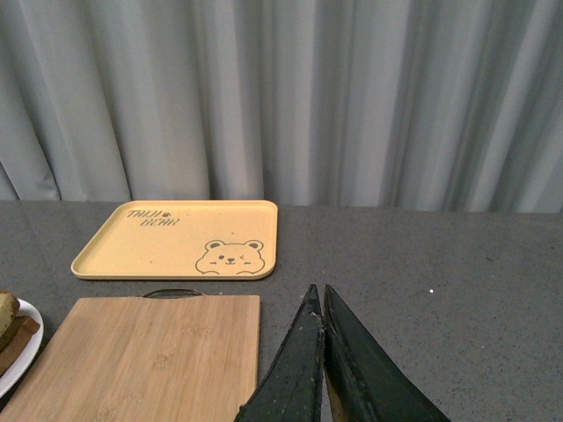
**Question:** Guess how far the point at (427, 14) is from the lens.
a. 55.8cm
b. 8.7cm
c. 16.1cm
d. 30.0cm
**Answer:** a.

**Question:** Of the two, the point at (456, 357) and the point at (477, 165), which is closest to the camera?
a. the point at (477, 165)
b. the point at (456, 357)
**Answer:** b.

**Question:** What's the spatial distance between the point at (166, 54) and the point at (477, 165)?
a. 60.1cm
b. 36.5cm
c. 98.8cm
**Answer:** a.

